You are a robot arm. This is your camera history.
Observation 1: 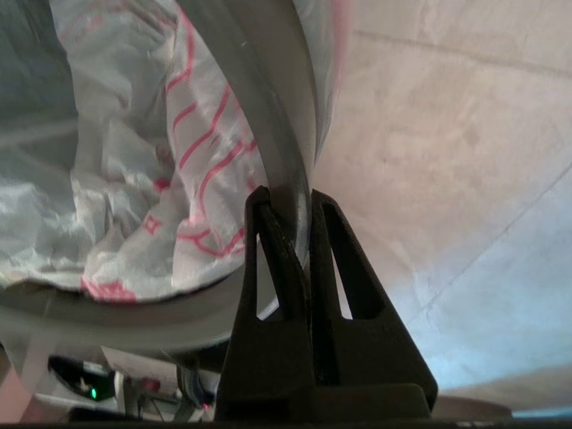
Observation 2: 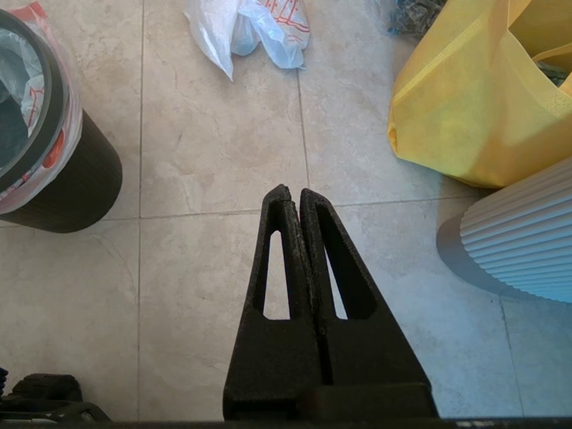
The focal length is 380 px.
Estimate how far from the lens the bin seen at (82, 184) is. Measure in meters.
approximately 0.540 metres
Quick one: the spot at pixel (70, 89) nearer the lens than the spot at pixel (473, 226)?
yes
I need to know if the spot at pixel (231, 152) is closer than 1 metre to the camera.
yes
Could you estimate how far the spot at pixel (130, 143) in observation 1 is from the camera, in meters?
approximately 0.190 metres
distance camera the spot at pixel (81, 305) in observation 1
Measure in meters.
approximately 0.188 metres
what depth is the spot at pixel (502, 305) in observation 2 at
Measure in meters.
approximately 0.647 metres
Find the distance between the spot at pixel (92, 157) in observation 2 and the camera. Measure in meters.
approximately 0.547 metres
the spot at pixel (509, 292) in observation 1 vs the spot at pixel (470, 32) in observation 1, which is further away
the spot at pixel (509, 292) in observation 1
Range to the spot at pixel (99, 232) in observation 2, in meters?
approximately 0.657 metres
